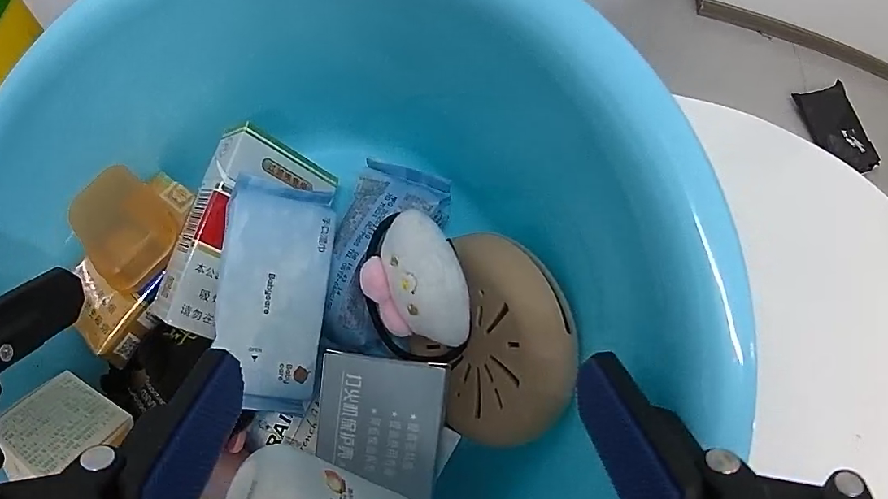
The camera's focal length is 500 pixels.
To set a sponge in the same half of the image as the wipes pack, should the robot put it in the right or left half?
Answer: left
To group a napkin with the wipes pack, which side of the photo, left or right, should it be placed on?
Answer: left
